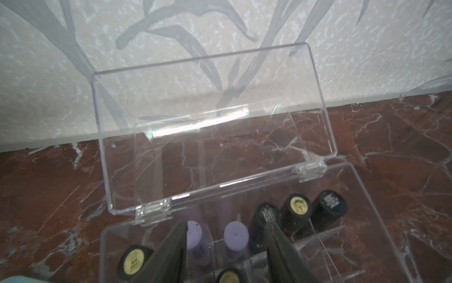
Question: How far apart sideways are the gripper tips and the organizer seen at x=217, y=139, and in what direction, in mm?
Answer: 13 left

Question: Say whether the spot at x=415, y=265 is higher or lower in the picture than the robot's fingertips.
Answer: lower

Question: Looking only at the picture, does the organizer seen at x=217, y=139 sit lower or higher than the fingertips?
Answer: higher

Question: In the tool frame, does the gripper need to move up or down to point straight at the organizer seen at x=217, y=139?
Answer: down

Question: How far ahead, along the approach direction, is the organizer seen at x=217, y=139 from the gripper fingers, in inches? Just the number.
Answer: 7.3

